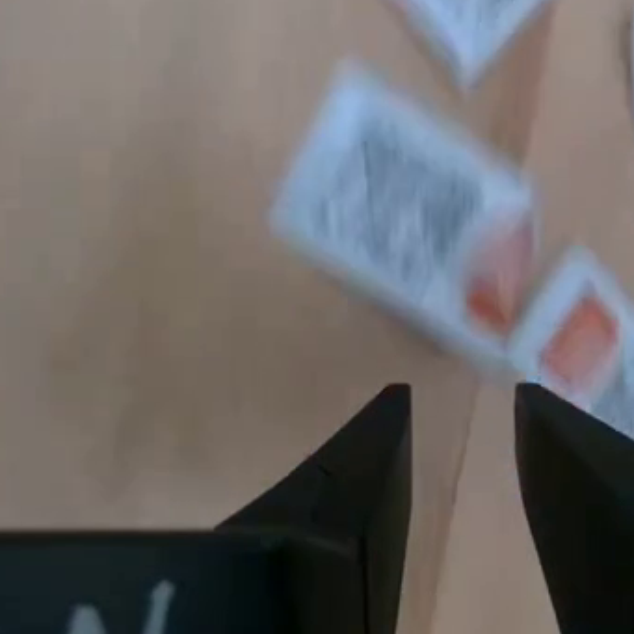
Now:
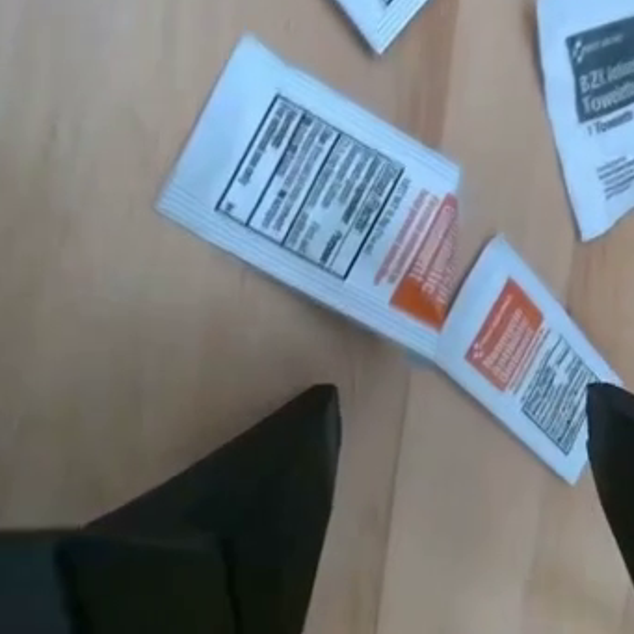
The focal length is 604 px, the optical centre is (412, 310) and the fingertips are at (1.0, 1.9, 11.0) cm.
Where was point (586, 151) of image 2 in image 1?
out of view
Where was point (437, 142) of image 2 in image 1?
[521, 159]
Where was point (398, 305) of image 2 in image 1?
[470, 311]
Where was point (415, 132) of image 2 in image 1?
[498, 151]
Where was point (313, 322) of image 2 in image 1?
[392, 323]
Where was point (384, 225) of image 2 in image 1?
[458, 241]
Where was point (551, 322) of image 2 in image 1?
[627, 332]
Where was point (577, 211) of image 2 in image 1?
out of view
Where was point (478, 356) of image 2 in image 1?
[549, 360]
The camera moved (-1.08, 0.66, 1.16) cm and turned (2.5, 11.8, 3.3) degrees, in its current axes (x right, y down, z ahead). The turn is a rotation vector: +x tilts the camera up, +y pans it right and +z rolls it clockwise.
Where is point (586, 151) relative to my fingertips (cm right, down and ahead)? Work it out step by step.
Same point in image 1: out of view, so can't triangulate
Depth ≈ 14.7 cm
Right of the camera = (x - centre x) * depth / focal length = (586 - 412) * 14.7 / 604 = 4.2 cm
Down from the camera = (y - centre y) * depth / focal length = (151 - 310) * 14.7 / 604 = -3.9 cm
Offset = (right, down, depth) - fingertips = (4.2, -3.9, 14.7) - (1.0, 1.9, 11.0) = (3.2, -5.8, 3.7) cm
Is that point where the fingertips would close? no
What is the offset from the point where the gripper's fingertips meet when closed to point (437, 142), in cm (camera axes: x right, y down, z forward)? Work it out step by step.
Same point in image 1: (521, 159)
Lens distortion: small
Corrected for the turn = (521, 159) rotated by (-2.5, -11.8, -3.3) degrees = (387, 186)
Disparity in x = 387 - 437 = -50 px
Pixels from centre = 387 - 412 = -25 px
Depth = (focal length * move right - pixels from centre * move ahead) / disparity = (604 * (-1.08) - (-25) * 1.16) / (-50) = (-652.32 - (-29)) / (-50) = -623.32 / (-50) = 12.5 cm
Right of the camera = (x - centre x) * depth / focal length = (437 - 412) * 12.5 / 604 = 0.5 cm
Down from the camera = (y - centre y) * depth / focal length = (142 - 310) * 12.5 / 604 = -3.5 cm
Offset = (right, down, depth) - fingertips = (0.5, -3.5, 12.5) - (1.0, 1.9, 11.0) = (-0.5, -5.4, 1.5) cm
Is that point where the fingertips would close? no
